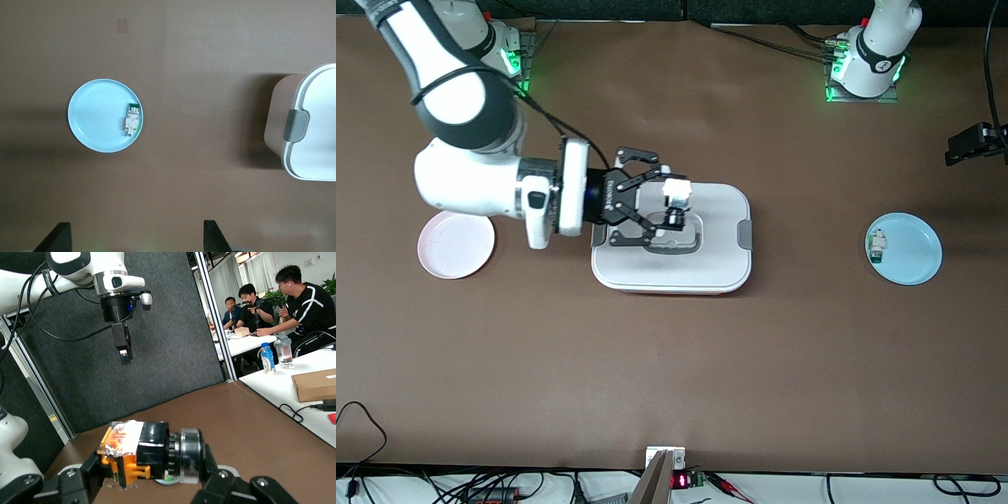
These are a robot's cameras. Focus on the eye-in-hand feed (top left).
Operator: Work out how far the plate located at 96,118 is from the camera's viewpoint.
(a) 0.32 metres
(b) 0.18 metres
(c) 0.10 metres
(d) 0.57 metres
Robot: (d) 0.57 metres
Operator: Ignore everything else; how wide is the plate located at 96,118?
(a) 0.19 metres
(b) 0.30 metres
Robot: (a) 0.19 metres
